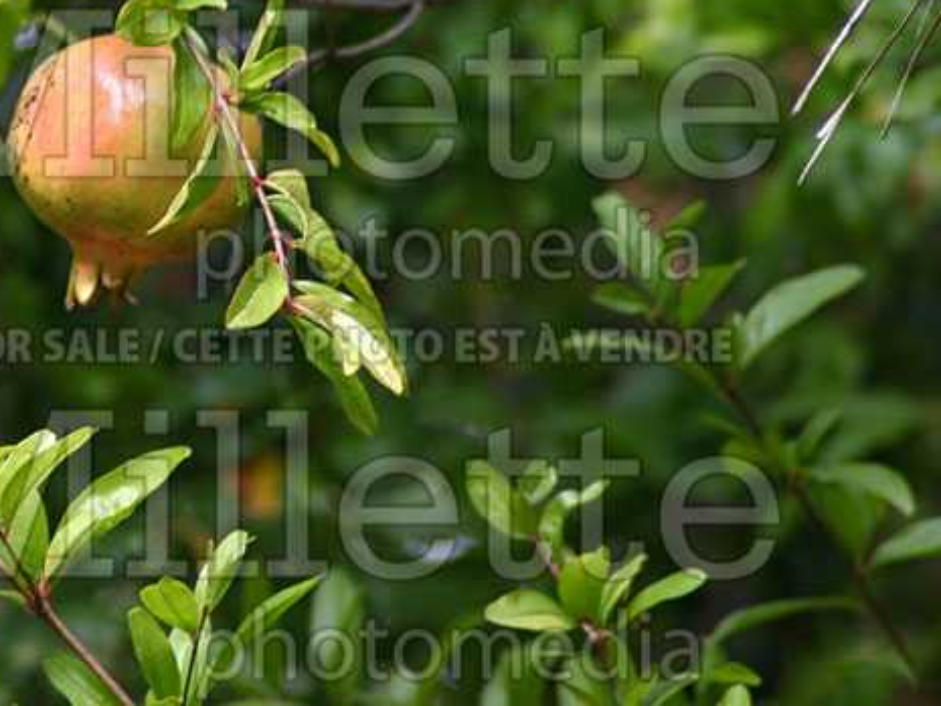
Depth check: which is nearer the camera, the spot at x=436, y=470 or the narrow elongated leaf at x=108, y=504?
the narrow elongated leaf at x=108, y=504
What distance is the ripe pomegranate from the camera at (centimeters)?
78.8 centimetres
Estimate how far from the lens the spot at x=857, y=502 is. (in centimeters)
96.8 centimetres
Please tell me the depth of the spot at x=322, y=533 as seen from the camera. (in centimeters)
117.2 centimetres
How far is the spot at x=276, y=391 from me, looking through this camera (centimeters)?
124.1 centimetres
